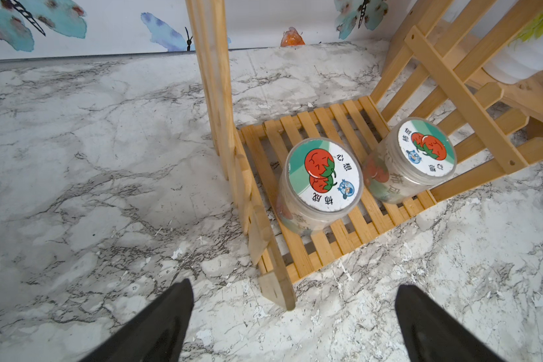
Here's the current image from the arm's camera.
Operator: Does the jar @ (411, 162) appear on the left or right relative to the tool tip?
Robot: right
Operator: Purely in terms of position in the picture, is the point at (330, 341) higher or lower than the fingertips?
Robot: lower
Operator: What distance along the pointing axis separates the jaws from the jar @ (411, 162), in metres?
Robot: 0.163
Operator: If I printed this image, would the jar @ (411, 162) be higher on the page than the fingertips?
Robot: yes
